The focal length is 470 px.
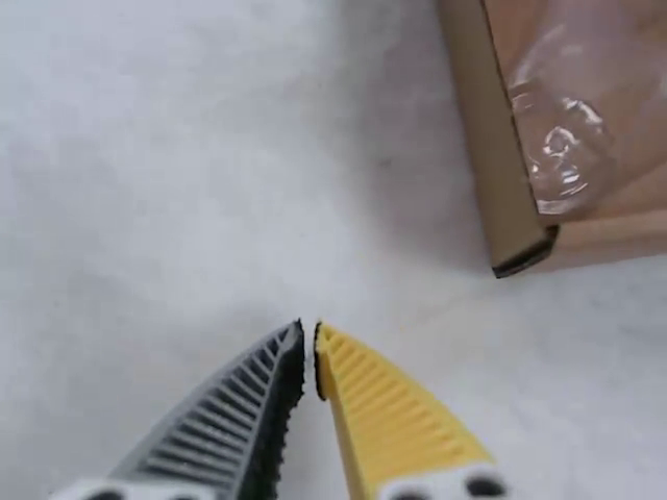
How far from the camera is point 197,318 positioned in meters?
0.15

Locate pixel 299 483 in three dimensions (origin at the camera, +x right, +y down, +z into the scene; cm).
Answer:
(-1.0, 6.8, 13.7)

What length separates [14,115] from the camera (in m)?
0.17

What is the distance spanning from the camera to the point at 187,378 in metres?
0.15

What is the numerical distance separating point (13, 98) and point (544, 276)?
19.3 centimetres

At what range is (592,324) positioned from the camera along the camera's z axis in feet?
0.48

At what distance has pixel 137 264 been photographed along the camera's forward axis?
155mm

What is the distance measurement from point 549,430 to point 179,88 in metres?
0.16

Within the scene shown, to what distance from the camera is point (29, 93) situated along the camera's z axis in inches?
6.60

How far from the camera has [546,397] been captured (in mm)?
142

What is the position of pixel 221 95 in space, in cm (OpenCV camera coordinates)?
(-3.9, -5.3, 16.2)

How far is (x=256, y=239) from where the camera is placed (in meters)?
0.15

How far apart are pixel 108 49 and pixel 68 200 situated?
0.06 m

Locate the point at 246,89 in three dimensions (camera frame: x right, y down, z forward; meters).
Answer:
(-0.030, -0.055, 0.161)

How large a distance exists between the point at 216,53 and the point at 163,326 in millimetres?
95

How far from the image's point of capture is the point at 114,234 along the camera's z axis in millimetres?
157

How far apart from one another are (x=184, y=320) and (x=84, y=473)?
0.06m

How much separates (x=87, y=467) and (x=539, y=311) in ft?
0.48
